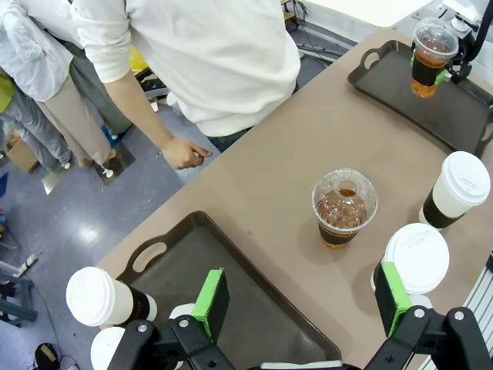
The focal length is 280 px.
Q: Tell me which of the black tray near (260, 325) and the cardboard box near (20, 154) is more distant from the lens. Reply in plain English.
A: The cardboard box, it's more distant.
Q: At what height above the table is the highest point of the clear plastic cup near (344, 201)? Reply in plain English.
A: Its top is 16.2cm up.
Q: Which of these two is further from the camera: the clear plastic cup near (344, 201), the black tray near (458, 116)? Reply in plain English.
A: The black tray is deeper.
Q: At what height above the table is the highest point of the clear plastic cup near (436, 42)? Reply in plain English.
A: It reaches 25.5cm.
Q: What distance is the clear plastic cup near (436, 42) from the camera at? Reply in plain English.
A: It's roughly 36.8cm from the lens.
